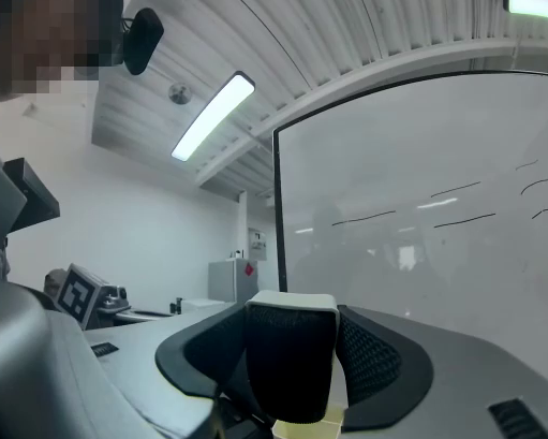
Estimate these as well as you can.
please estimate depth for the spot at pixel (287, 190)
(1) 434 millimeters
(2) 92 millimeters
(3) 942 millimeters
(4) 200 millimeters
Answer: (1)
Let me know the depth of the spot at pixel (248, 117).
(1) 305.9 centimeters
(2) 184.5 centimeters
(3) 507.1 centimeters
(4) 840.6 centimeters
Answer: (2)
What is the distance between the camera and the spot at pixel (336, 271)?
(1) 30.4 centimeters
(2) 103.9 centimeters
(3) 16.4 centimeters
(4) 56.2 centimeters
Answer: (1)
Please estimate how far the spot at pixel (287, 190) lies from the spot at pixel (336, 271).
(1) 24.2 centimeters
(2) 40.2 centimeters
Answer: (1)
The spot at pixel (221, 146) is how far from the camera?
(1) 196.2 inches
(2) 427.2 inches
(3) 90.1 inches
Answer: (3)
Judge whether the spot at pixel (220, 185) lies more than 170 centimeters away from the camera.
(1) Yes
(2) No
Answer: (1)
